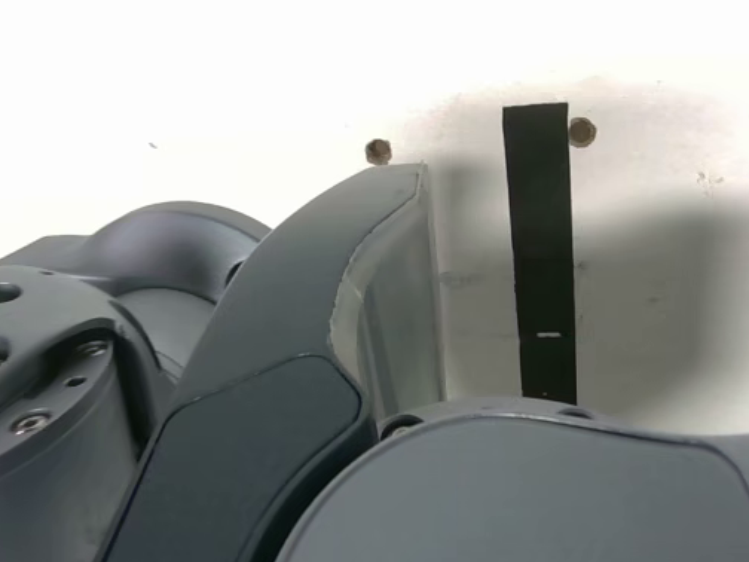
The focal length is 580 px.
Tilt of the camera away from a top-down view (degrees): 28°
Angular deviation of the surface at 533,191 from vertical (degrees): 90°
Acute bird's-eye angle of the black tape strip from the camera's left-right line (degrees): 81°
